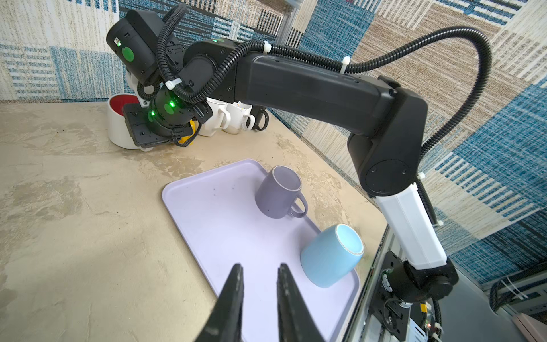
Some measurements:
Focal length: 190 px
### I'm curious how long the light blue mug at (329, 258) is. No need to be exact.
I make the light blue mug at (329, 258) about 12 cm.

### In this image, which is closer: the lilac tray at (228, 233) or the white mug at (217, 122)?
The closer one is the lilac tray.

